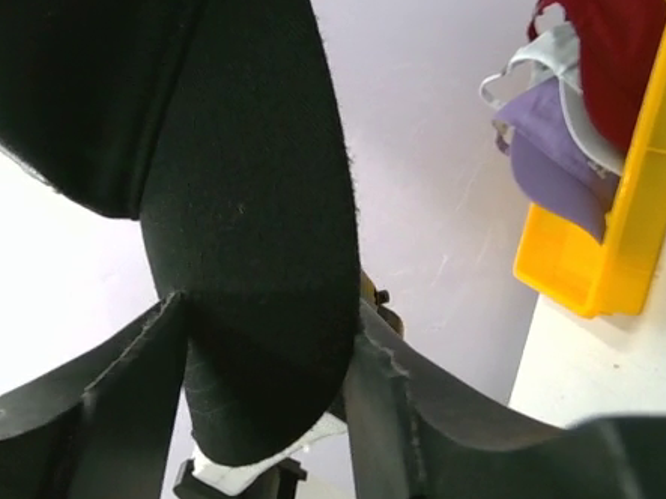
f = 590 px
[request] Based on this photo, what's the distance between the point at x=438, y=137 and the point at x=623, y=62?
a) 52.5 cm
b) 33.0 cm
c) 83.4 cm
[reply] b
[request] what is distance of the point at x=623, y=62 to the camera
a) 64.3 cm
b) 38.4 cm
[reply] a
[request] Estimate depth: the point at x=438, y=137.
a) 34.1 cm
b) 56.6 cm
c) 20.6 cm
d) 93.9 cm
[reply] d
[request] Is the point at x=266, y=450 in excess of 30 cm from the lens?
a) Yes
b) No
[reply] b
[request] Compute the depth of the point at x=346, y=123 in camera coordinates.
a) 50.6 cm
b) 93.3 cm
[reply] b
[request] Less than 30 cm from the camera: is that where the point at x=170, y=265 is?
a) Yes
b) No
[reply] a
